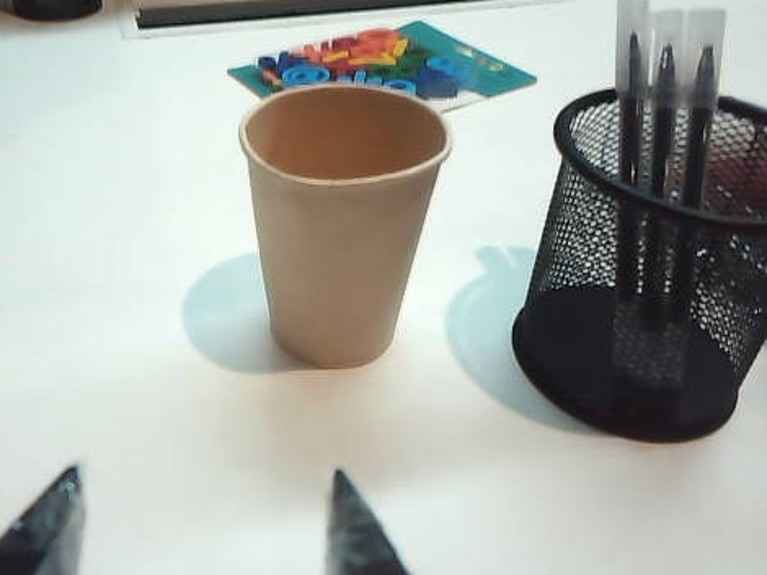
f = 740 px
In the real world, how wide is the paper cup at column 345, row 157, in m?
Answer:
0.061 m
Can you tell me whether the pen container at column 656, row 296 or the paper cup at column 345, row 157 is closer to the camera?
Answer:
the pen container
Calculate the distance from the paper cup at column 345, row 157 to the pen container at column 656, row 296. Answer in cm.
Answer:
12.4 cm
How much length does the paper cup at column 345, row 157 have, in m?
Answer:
0.108 m
